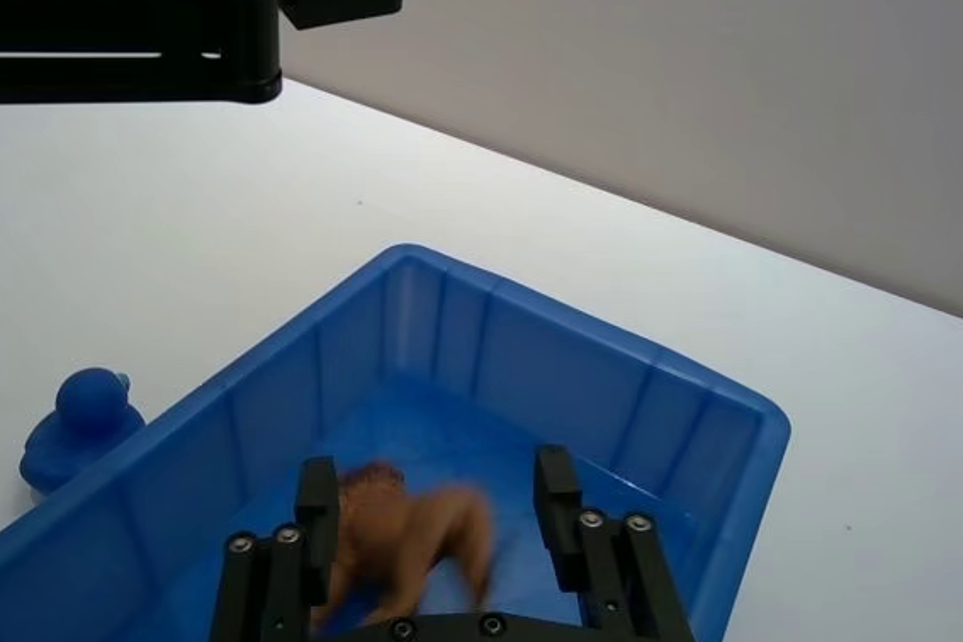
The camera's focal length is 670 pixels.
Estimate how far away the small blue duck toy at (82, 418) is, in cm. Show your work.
Actual size ~ 5.3 cm
Edge pixels: (21, 464), (130, 383)
Size in the image = sqrt((130 - 21)**2 + (464 - 383)**2) = 136 px
Depth = focal length * actual size / size in the image = 670 * 5.3 / 136 = 26.1 cm
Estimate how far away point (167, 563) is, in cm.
24.1
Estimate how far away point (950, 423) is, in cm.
35.4
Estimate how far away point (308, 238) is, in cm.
43.9
